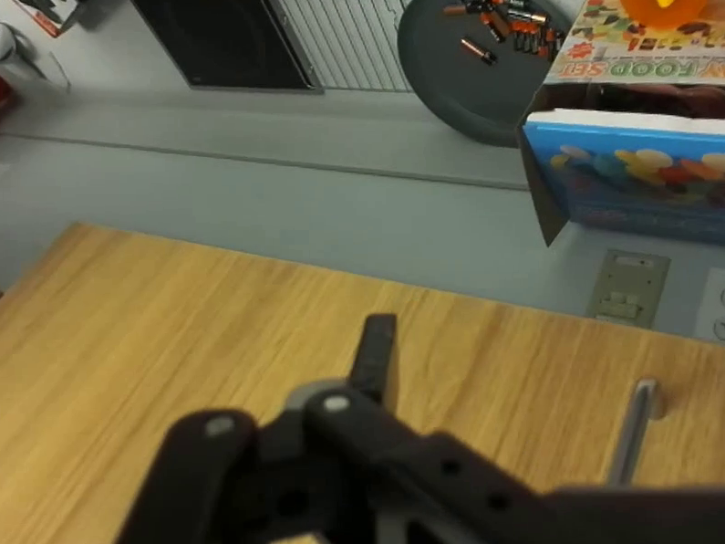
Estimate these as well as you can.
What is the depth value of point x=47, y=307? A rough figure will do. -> Around 46 cm.
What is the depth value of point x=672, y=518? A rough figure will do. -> Around 9 cm.
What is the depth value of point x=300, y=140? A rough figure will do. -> Around 114 cm.
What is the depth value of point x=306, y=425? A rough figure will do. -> Around 11 cm.
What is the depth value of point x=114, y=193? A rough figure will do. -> Around 128 cm.
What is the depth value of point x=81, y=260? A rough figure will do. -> Around 48 cm.
